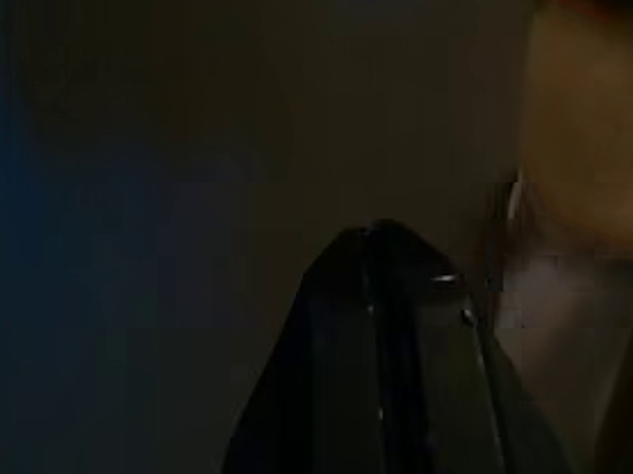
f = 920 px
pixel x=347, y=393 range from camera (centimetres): 7.9
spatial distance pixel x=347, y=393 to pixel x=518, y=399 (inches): 0.6
